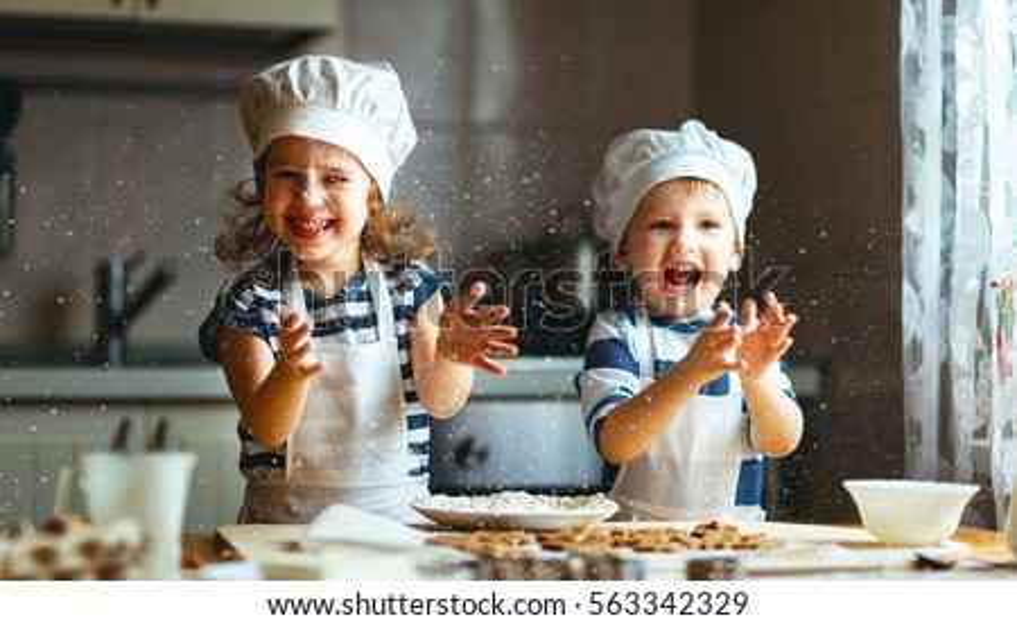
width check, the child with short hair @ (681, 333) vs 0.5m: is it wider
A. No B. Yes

A.

